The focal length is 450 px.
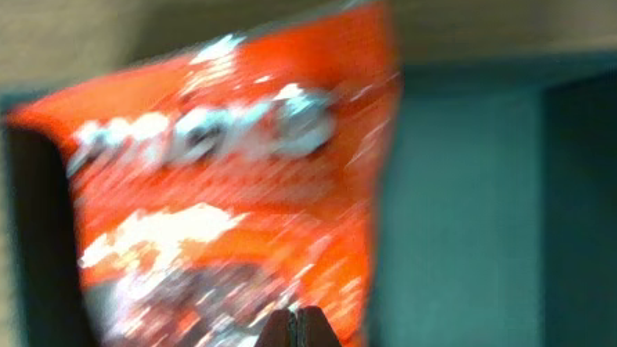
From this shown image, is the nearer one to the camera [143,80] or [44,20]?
[143,80]

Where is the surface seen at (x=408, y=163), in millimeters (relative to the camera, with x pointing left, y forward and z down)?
(-44, 202, -4)

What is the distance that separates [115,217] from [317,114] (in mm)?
73

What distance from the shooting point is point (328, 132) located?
5.16 inches

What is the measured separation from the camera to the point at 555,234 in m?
0.189

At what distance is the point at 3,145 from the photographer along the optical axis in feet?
0.437

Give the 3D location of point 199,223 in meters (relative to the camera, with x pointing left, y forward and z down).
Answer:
(0.034, 0.138, 0.015)

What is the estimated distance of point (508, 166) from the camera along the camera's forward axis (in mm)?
200

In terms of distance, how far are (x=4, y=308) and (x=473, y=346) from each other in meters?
0.231

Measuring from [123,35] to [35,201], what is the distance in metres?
0.097

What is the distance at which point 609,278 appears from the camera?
0.505ft

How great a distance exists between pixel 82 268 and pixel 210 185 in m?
0.071

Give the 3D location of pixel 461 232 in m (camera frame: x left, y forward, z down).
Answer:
(-0.068, 0.203, 0.027)

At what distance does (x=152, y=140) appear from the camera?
0.135m

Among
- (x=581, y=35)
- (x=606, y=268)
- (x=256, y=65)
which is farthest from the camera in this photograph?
(x=581, y=35)

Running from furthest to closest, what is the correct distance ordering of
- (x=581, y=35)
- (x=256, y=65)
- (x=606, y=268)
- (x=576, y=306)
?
(x=581, y=35) → (x=576, y=306) → (x=606, y=268) → (x=256, y=65)

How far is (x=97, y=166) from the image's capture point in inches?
5.52

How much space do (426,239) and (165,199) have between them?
12.0cm

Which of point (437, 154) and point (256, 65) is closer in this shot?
point (256, 65)

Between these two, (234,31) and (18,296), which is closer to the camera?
(18,296)

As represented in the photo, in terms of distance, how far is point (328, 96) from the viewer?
0.425 ft

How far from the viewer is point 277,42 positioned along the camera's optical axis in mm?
126

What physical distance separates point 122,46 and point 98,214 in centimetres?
10.0
